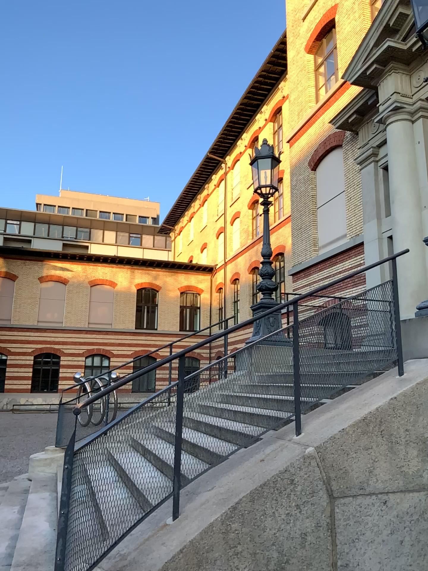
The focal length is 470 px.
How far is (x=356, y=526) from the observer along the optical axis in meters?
3.14

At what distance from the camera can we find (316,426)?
3.38 metres

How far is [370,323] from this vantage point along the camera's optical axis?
3.93 m

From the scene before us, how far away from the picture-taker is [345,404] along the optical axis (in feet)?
11.8

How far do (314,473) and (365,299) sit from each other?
151 centimetres

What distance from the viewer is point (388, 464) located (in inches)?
131

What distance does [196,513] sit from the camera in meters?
2.82

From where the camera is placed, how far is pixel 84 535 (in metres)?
2.35

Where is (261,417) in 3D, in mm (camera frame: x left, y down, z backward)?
(-334, 963, -3314)

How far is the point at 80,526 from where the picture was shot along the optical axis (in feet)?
7.64

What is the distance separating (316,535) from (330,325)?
4.86 ft

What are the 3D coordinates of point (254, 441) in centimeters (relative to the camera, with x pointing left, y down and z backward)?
(-29, 117, -340)

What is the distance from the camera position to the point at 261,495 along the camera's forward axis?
291cm

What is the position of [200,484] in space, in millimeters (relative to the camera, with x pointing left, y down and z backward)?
(83, 1357, -3143)
